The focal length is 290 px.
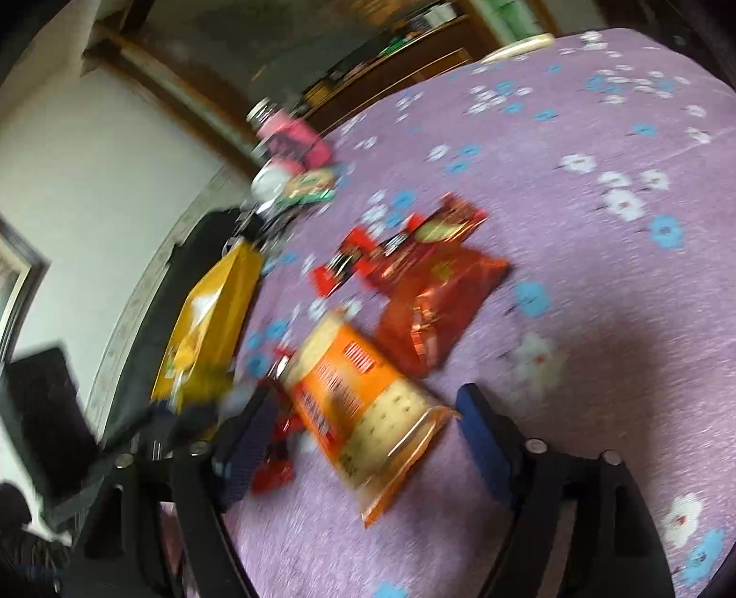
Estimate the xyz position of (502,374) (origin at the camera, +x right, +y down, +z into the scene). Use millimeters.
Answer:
(58, 32, 112)

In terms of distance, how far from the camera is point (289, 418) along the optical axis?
17.1cm

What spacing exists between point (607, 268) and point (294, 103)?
1.60m

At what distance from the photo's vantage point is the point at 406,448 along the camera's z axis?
0.11 meters

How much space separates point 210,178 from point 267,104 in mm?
1476

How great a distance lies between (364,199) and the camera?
29.5cm

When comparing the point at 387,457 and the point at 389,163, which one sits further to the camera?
the point at 389,163

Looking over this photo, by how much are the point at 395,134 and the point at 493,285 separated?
315 mm

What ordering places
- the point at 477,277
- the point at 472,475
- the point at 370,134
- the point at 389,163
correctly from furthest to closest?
the point at 370,134, the point at 389,163, the point at 477,277, the point at 472,475

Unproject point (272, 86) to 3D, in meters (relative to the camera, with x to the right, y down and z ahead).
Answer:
(-0.495, -1.118, 1.142)

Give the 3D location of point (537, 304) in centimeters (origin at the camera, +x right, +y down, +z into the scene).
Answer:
(7.9, 0.2, 11.7)

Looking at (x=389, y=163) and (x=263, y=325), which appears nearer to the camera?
(x=263, y=325)

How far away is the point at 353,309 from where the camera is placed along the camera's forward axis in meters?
0.20

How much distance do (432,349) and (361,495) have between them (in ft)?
0.25

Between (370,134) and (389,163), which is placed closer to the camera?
(389,163)

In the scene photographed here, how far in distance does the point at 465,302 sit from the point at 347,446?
0.09 meters

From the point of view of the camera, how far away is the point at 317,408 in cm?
14.8

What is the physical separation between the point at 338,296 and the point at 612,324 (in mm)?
187

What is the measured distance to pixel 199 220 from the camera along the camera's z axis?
149.6 centimetres

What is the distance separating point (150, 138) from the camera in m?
1.23

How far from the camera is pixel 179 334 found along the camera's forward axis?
1.468ft

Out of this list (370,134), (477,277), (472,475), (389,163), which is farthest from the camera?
(370,134)

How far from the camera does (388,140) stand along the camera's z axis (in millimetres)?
359
